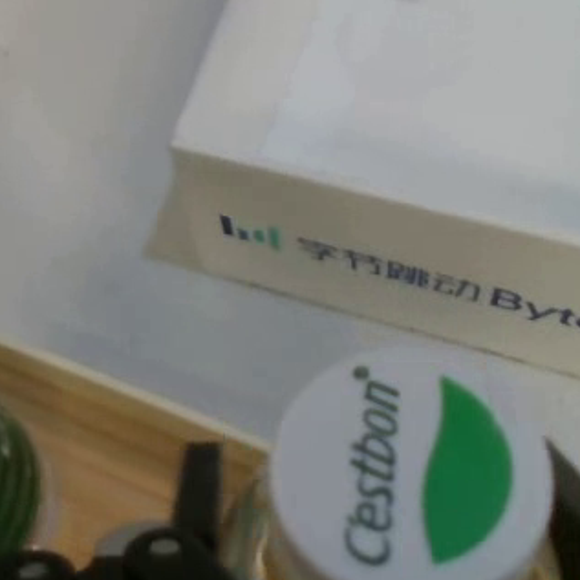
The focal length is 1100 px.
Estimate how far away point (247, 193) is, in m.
0.292
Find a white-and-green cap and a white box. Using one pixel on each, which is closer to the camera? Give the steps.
White-and-green cap: at (410, 487), depth ≈ 14.1 cm
White box: at (463, 125), depth ≈ 35.9 cm
Compare the depths: 14.1 < 35.9
Closer to the camera: white-and-green cap
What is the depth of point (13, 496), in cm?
27.3
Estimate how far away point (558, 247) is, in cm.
26.0
